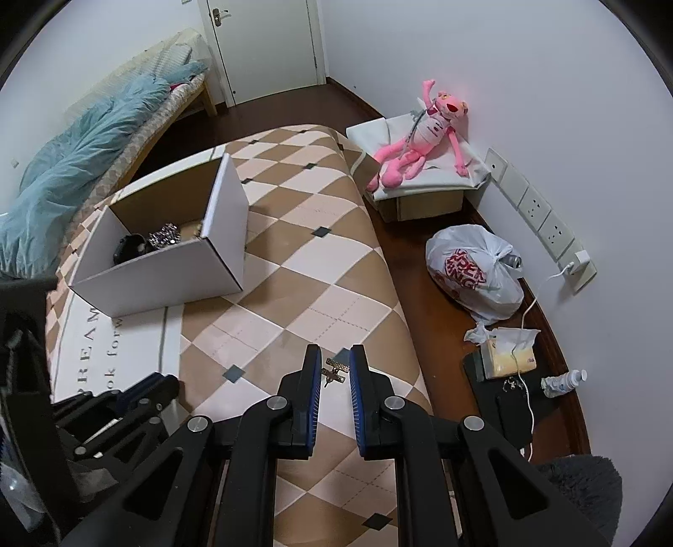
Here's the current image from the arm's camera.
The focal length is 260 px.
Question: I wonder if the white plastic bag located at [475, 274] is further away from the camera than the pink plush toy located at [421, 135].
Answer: no

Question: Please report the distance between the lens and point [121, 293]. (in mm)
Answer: 178 millimeters

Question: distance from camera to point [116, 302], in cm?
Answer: 18.7 centimeters

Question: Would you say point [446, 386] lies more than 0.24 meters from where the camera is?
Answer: yes

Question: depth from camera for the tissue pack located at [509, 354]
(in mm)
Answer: 480 millimeters

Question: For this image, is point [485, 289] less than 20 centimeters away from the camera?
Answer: no

